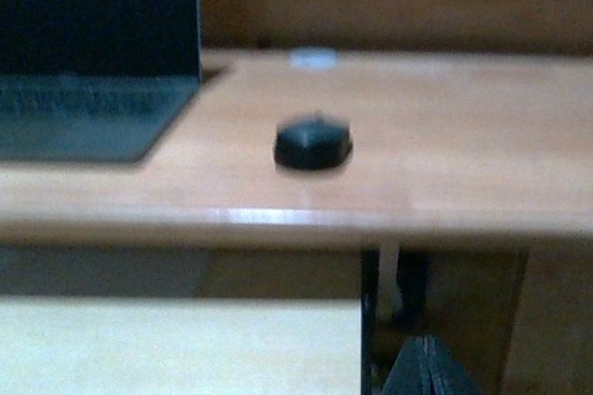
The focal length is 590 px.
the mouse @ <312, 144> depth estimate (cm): 47
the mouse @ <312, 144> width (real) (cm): 7
